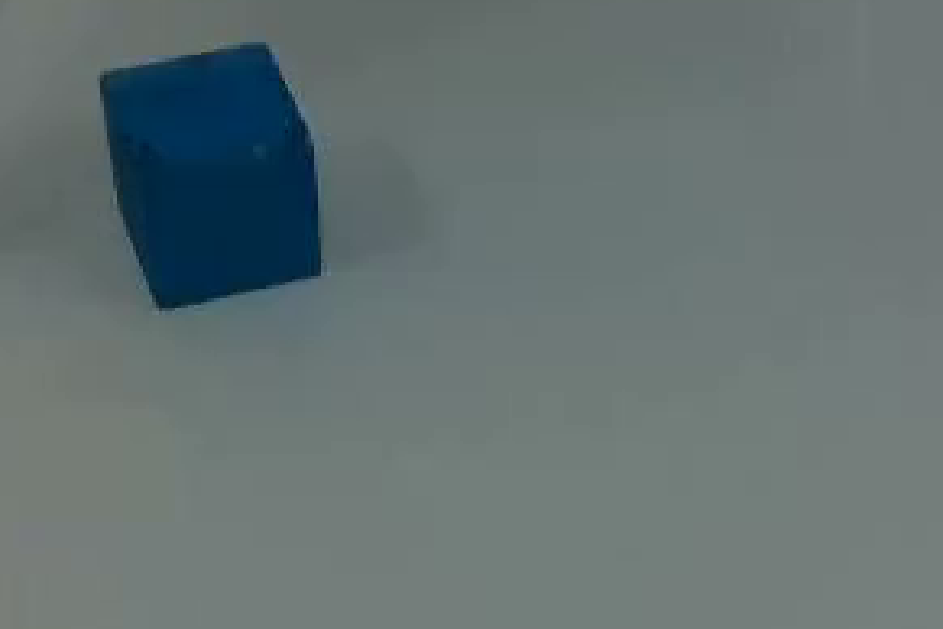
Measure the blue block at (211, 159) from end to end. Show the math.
Physical size ≈ 6.5 cm
Edge pixels: (191, 55), (238, 291)
Apparent size = √((238 − 191)² + (291 − 55)²) = 241 px
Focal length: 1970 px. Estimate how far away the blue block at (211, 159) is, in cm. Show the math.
Distance from the camera = focal length × physical size / apparent size = 1970 × 6.5 / 241 = 53.1 cm
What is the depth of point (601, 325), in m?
0.554
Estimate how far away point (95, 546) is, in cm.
49.7
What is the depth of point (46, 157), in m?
0.598
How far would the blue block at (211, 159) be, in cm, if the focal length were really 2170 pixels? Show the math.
Distance from the camera = focal length × physical size / apparent size = 2170 × 6.5 / 241 = 58.5 cm
